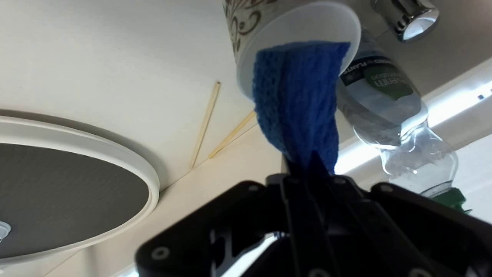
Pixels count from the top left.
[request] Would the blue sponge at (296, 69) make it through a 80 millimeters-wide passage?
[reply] Yes.
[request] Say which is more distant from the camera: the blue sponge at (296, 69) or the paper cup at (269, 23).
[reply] paper cup
